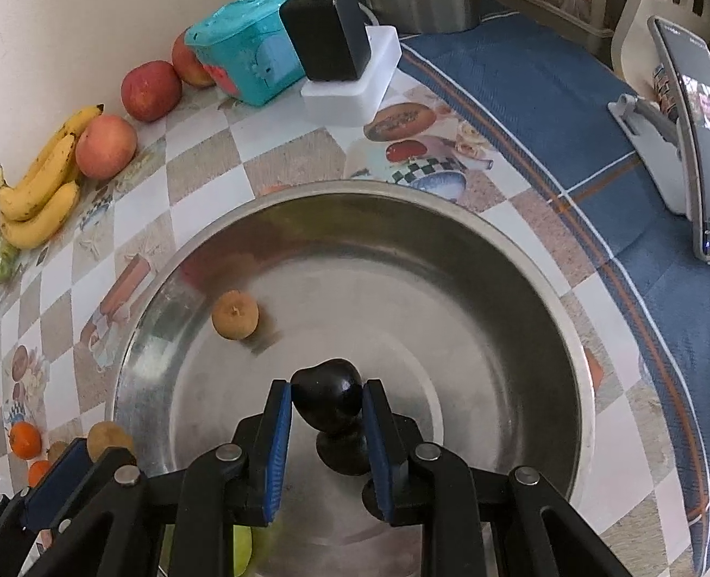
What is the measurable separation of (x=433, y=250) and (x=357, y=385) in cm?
7.2

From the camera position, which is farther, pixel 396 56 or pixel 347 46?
pixel 396 56

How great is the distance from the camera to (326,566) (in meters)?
0.120

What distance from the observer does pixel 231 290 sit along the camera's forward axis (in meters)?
0.163

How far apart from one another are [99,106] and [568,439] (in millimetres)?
491

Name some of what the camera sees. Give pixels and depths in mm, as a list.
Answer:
- dark plum-like fruit [328,400]: 117 mm

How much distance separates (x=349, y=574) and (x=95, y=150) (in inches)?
15.41

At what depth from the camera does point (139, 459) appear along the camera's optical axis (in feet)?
0.450

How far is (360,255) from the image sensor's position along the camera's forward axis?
0.170 metres

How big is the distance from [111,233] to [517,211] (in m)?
0.313

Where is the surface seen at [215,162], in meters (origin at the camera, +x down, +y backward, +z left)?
(-0.101, -0.232, 0.107)

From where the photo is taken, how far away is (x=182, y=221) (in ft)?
0.705

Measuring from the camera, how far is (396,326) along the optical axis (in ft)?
0.522

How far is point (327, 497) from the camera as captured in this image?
135 millimetres

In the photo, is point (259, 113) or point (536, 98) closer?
point (536, 98)

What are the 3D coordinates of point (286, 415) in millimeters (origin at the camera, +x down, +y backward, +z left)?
(41, -101, 22)

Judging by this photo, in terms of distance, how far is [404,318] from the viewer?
15.9 centimetres
